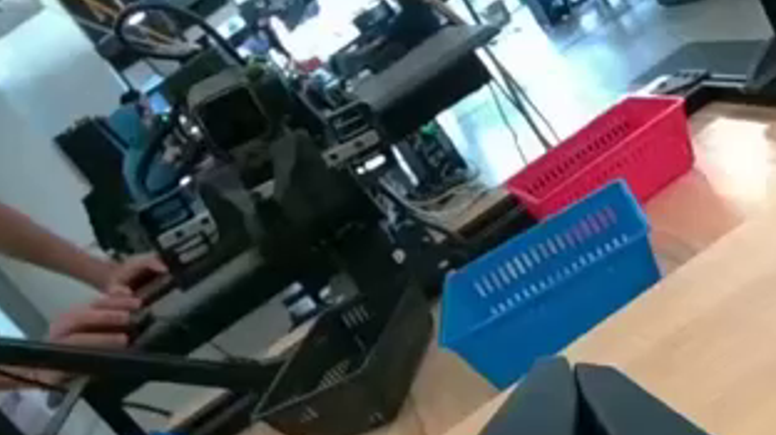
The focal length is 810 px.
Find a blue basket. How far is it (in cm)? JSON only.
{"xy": [538, 292], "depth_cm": 41.1}
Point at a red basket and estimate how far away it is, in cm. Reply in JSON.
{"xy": [632, 145], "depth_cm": 69.5}
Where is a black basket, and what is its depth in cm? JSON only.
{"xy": [339, 393], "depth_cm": 58.2}
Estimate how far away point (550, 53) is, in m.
5.028
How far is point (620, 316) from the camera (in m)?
0.448
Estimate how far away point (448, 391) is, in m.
0.600
